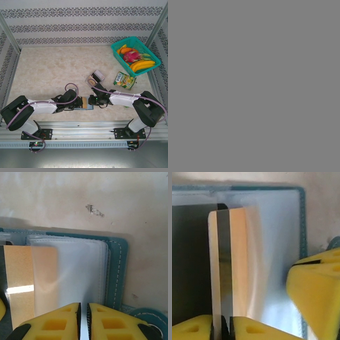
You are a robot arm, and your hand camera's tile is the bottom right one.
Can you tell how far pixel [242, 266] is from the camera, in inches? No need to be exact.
Roughly 5 in.

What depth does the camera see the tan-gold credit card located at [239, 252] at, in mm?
That's 117 mm.

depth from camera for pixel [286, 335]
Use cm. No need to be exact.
Maybe 8 cm.

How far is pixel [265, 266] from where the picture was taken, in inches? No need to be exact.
Maybe 5 in.

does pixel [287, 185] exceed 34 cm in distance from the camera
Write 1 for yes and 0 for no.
0

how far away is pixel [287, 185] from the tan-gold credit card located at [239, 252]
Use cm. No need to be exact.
~6 cm

